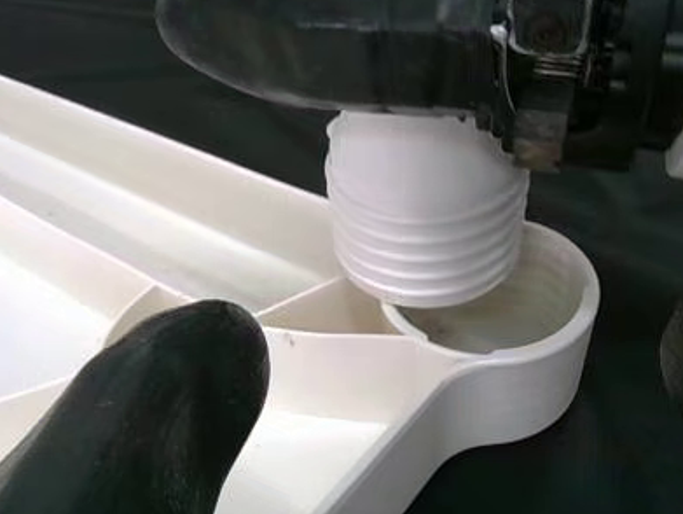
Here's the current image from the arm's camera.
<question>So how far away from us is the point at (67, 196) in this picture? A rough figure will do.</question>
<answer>Around 29 cm.</answer>
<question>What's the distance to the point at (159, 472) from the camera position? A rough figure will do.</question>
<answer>The point at (159, 472) sits about 7 cm away.</answer>
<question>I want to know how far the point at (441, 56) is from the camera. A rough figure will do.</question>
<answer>Somewhere near 11 cm.</answer>
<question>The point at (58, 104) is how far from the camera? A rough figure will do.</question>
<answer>30 cm, roughly.</answer>
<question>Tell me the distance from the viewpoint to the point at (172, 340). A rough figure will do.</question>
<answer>That's 8 cm.</answer>
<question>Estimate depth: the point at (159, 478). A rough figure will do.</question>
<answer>About 7 cm.</answer>
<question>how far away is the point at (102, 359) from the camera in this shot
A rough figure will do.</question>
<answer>About 8 cm.</answer>
